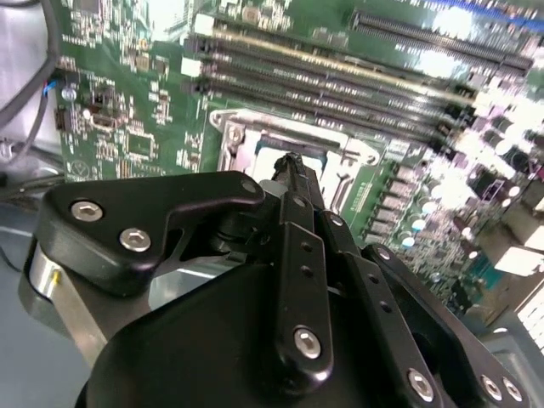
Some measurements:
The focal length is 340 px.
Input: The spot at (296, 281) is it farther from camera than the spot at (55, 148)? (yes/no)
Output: No
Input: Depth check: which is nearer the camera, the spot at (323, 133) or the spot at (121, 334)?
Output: The spot at (121, 334)
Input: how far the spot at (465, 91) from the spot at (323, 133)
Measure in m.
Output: Around 0.077 m
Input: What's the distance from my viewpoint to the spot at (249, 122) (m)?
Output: Around 0.196 m
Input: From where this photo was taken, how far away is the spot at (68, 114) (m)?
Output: Around 0.202 m
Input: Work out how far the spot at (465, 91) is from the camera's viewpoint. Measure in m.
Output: Around 0.176 m
